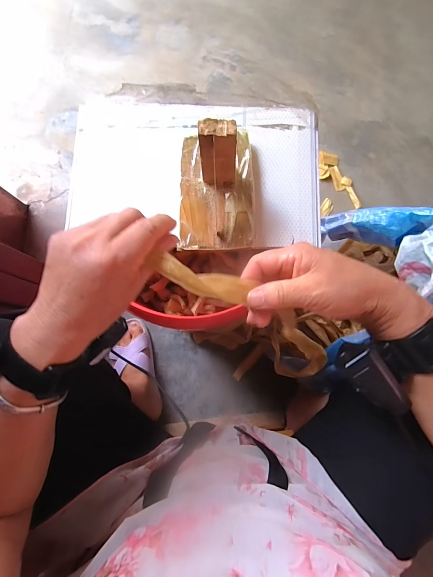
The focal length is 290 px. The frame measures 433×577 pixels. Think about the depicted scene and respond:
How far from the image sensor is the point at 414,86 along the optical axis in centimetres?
83.8

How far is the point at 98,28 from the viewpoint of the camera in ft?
2.88

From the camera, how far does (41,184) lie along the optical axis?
0.78 metres

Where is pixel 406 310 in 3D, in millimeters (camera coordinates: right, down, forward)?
(153, 18, 234)

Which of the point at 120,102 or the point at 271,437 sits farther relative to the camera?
the point at 271,437

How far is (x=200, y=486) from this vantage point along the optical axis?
313mm

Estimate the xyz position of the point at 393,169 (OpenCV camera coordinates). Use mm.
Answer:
(472, -316, 774)

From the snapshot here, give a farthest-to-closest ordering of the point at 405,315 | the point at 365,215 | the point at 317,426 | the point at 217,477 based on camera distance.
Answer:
the point at 365,215 > the point at 317,426 > the point at 217,477 > the point at 405,315

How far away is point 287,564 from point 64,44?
4.050ft

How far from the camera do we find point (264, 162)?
1.219 feet

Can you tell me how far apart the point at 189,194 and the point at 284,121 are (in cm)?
16.7

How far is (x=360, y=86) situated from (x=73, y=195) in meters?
0.90

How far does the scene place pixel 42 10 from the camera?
2.866 ft

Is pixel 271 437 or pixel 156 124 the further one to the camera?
pixel 271 437

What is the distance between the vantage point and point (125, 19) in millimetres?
884

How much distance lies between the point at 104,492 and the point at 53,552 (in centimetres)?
8.4

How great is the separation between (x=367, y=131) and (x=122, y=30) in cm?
78.3

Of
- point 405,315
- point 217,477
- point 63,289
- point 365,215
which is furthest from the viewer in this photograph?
point 365,215

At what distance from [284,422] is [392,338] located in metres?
0.47

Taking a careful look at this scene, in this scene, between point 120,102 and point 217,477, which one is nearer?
point 217,477

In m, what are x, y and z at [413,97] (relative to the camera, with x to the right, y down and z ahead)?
(0.562, -0.547, 0.831)

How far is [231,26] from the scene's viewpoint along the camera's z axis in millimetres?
861

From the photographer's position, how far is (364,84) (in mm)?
844
